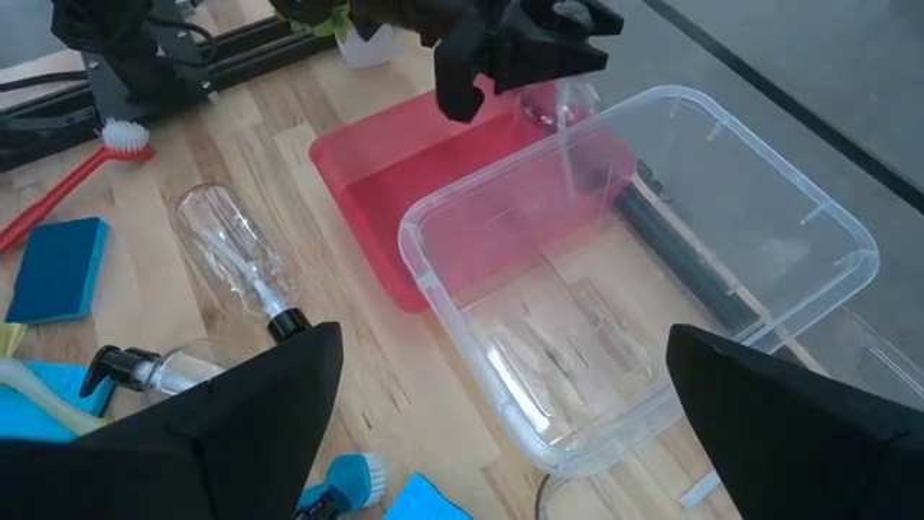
Distance between end-effector fingertips and the black cap seen at (x=113, y=363)? Round it. Reply in plain English.

The fingertips are 39 cm from the black cap seen at (x=113, y=363).

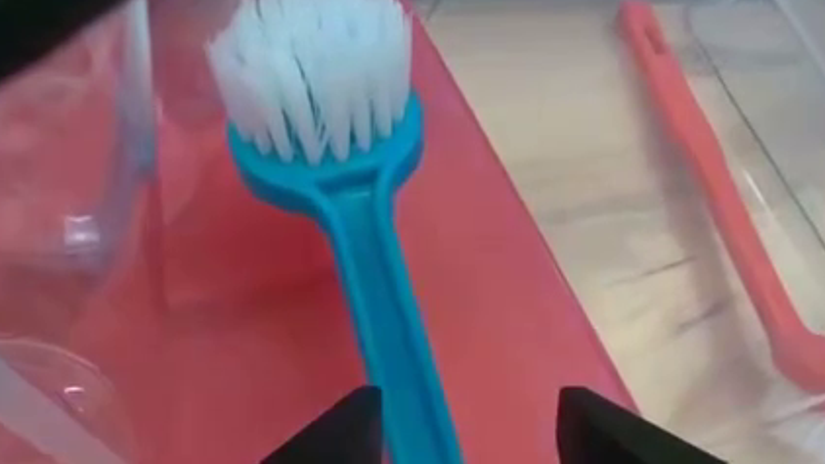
Distance between end-effector fingertips and the handle seen at (x=679, y=110)? Round it. Reply in plain English.

The fingertips are 19 cm from the handle seen at (x=679, y=110).

